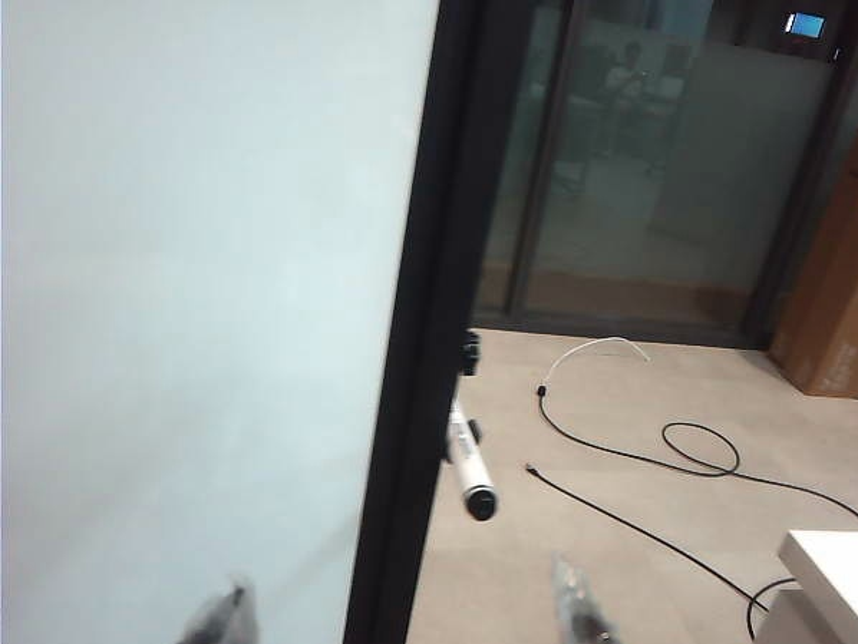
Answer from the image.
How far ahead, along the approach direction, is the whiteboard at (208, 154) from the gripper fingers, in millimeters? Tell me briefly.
The along-axis distance from the fingertips to the whiteboard at (208, 154) works out to 203 mm.

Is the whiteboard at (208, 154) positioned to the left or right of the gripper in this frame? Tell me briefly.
Aligning the TCP with the whiteboard at (208, 154) requires a shift to the left.

